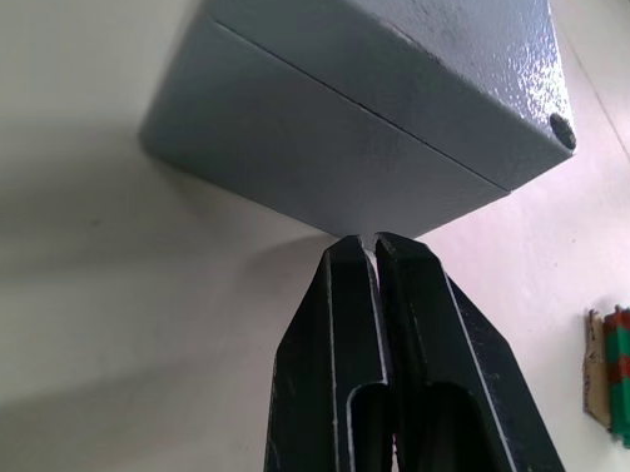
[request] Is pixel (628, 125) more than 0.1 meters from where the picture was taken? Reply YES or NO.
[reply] YES
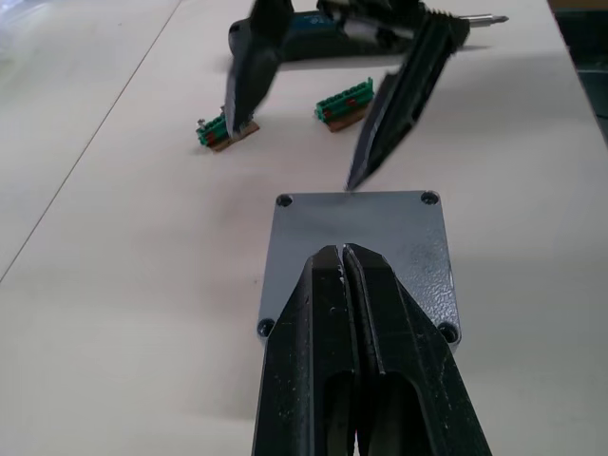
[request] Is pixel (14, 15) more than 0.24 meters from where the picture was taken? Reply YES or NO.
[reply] YES
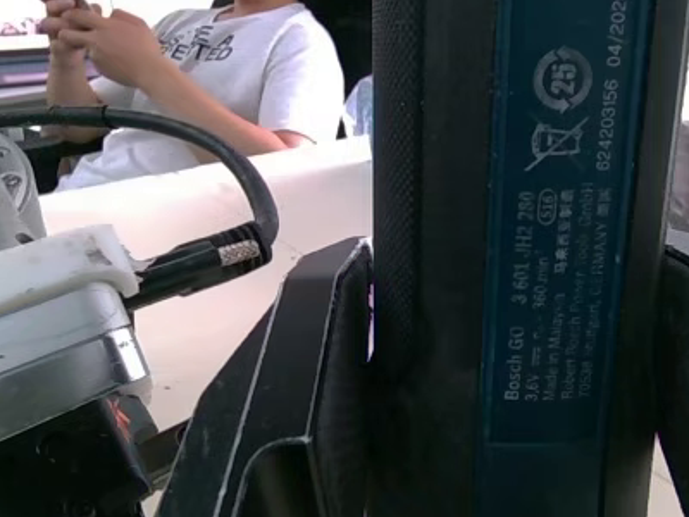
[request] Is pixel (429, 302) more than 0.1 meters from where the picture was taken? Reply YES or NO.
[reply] NO
